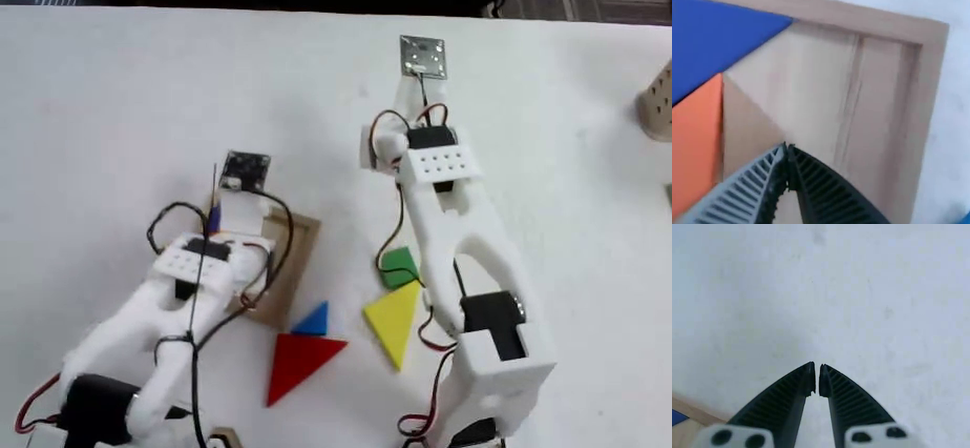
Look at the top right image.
The range from the camera to point (836, 184) is 0.103 m.
From the viewpoint of this photo, point (826, 17) is 0.133 m away.
The scene depth at the square wooden tray at (928, 77) is 0.138 m.
